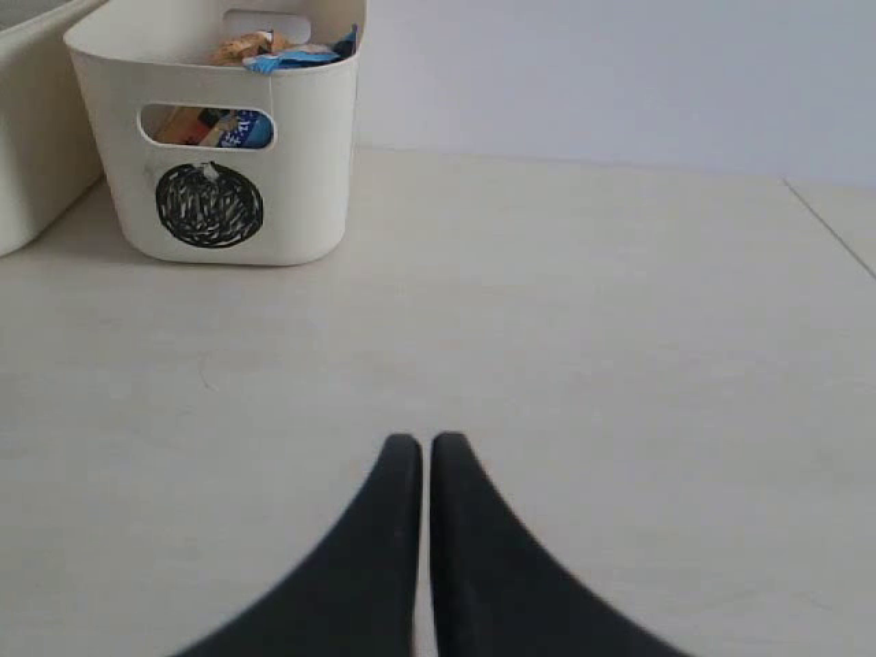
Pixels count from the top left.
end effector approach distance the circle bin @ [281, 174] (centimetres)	32.8
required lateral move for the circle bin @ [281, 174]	left
